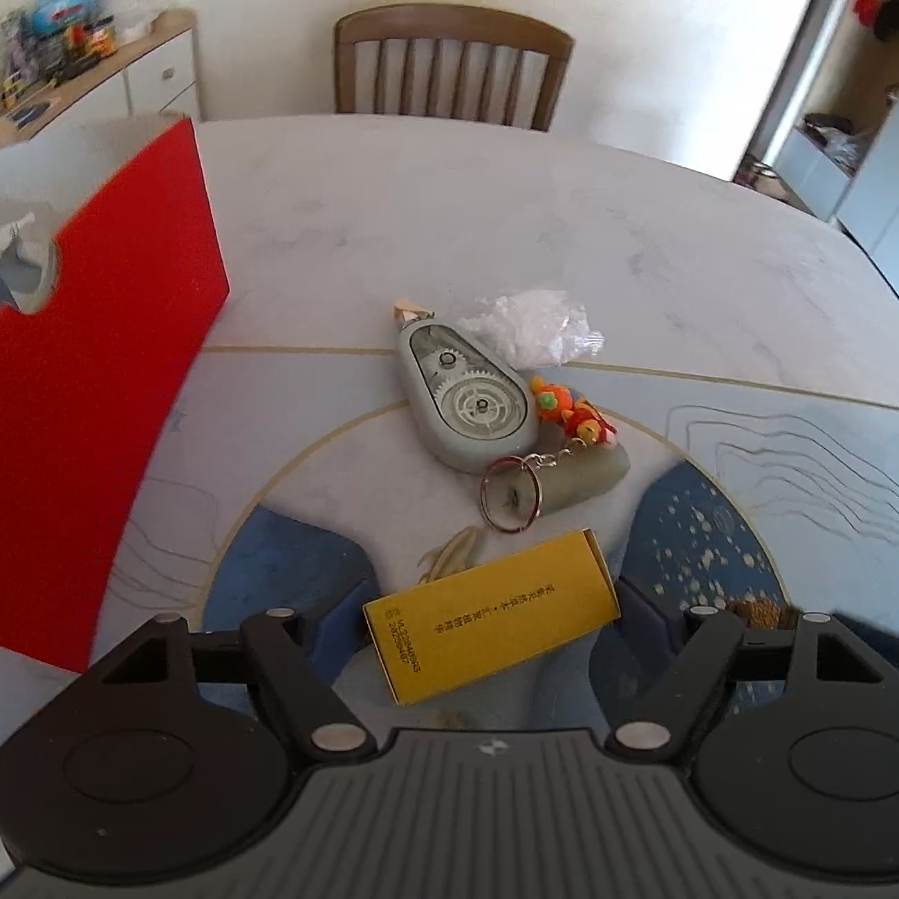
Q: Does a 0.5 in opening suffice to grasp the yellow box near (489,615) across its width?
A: no
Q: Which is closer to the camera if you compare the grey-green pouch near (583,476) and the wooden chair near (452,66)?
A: the grey-green pouch
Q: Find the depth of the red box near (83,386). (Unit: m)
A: 0.137 m
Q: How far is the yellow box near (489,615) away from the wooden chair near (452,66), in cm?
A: 106.4 cm
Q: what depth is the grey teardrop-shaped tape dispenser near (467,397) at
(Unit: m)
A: 0.215 m
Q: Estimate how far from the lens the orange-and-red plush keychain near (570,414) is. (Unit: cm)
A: 20.0 cm
